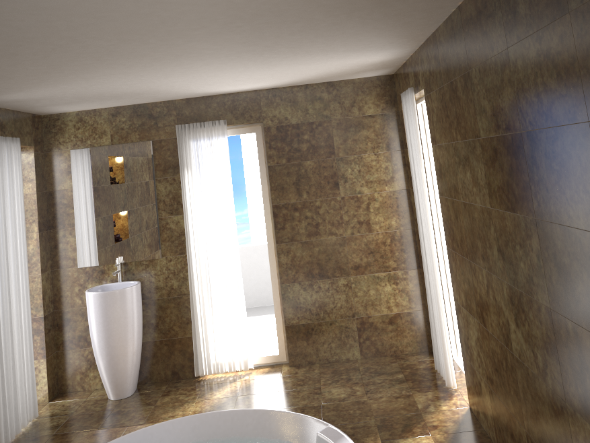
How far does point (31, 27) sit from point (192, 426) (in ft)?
9.14

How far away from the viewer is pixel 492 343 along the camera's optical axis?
3.46 meters

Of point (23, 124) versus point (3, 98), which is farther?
point (23, 124)

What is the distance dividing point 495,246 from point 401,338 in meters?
2.61

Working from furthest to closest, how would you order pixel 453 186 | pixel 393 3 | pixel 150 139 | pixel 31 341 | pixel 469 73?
pixel 150 139
pixel 31 341
pixel 453 186
pixel 469 73
pixel 393 3

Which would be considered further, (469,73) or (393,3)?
(469,73)

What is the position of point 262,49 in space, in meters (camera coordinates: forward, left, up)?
(3.51, 0.21, 1.06)

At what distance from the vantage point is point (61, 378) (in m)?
5.62

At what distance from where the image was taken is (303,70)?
14.8 ft

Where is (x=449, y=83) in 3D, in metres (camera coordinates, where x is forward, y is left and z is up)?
(3.39, -0.93, 0.81)

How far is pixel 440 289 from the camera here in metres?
4.56

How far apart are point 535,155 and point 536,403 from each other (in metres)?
1.21

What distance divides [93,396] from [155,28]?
3.76m

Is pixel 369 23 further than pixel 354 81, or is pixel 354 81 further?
pixel 354 81

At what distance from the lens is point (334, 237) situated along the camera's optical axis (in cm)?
545

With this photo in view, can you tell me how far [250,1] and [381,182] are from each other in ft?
10.4

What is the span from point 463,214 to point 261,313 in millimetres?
4550

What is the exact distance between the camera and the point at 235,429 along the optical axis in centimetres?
416

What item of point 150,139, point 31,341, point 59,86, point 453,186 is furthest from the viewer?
point 150,139

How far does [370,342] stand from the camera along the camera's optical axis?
218 inches

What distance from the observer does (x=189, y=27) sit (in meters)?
2.79

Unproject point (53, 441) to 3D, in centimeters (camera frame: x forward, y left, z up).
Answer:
(463, 174, -154)

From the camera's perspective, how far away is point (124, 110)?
212 inches
